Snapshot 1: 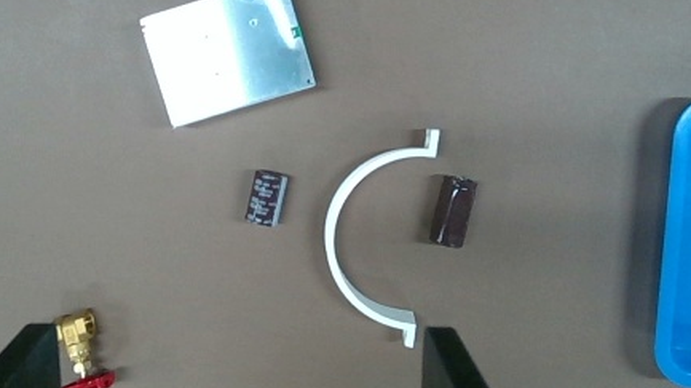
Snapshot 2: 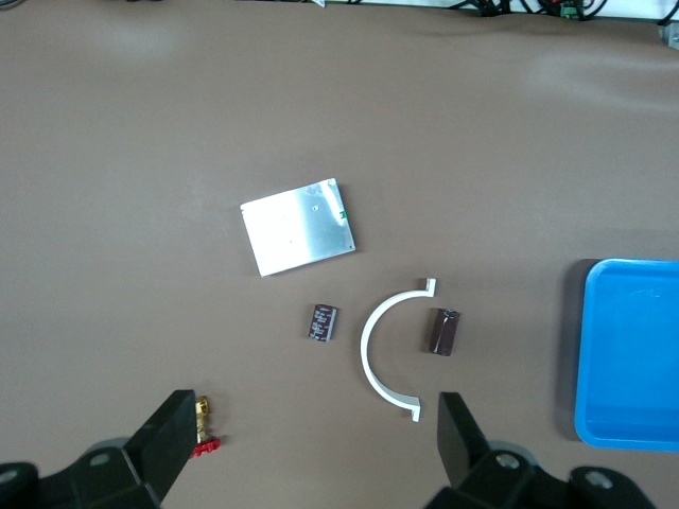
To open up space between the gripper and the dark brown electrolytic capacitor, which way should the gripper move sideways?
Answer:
left
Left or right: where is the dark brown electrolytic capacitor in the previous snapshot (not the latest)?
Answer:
right
